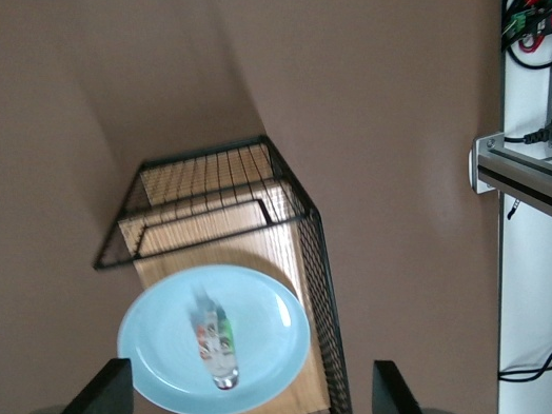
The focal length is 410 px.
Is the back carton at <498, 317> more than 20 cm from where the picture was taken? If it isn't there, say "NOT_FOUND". NOT_FOUND
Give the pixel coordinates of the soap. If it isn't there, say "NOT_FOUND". NOT_FOUND
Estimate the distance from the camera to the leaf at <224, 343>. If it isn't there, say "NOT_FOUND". NOT_FOUND
